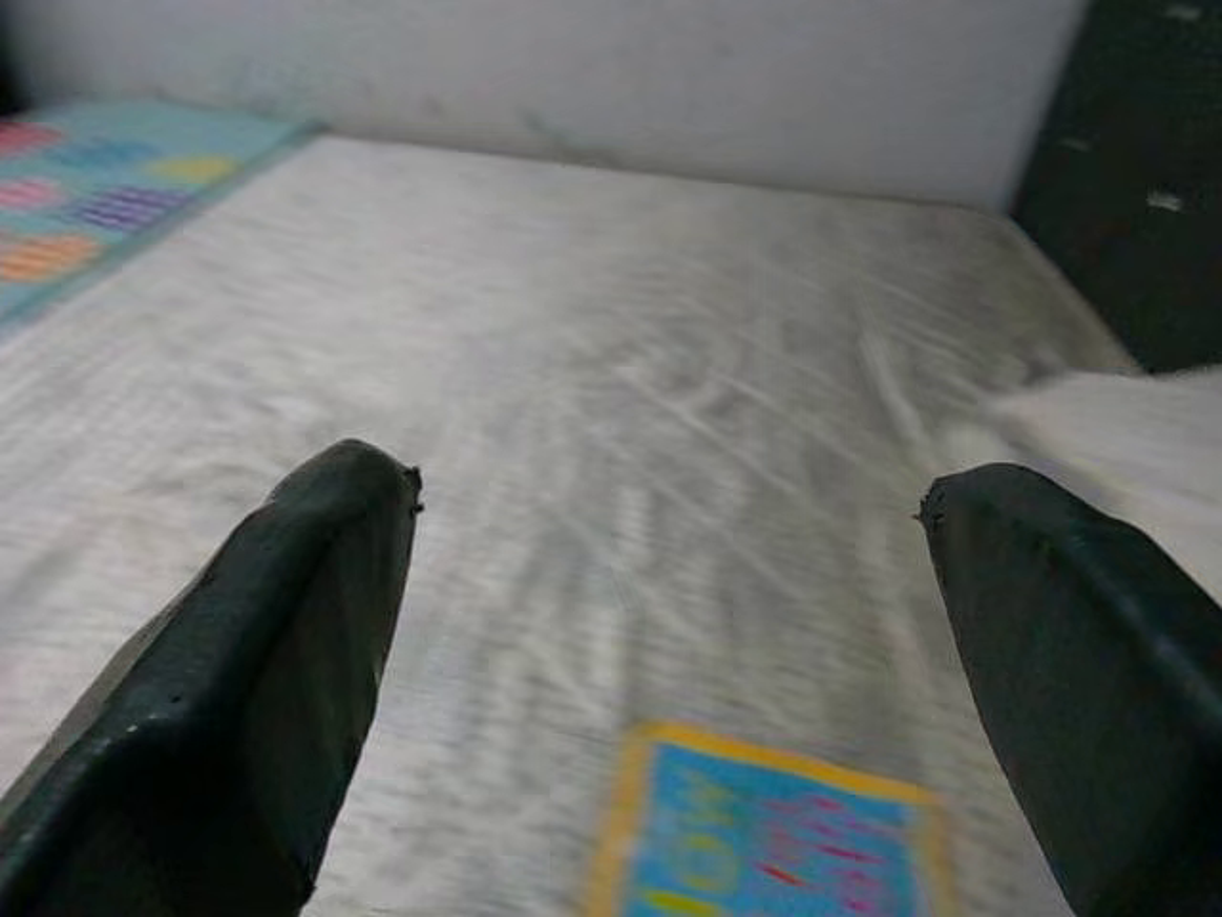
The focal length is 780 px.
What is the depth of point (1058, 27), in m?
1.14
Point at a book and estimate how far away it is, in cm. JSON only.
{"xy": [783, 839], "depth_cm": 43.7}
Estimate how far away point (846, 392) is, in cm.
82.4
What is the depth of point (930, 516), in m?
0.11
